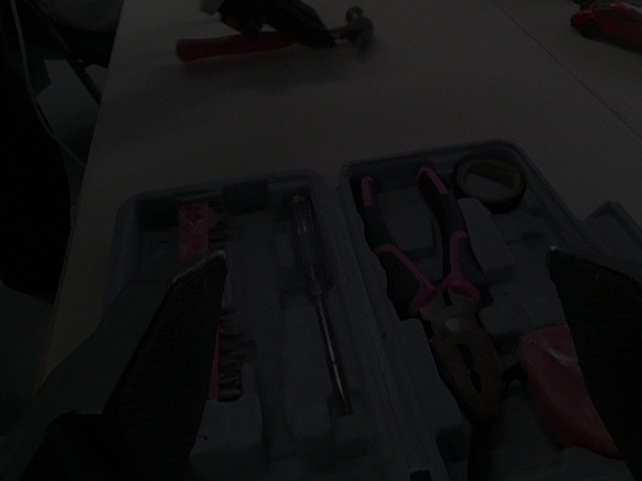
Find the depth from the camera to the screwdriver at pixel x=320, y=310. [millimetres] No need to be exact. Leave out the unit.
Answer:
232
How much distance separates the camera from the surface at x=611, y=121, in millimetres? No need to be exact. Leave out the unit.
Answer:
345
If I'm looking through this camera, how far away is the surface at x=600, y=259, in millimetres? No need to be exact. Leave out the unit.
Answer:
80
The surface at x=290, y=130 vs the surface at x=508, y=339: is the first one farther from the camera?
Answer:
Yes.
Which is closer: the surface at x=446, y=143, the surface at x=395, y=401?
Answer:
surface at x=395, y=401
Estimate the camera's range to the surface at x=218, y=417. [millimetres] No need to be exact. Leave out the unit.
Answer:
195
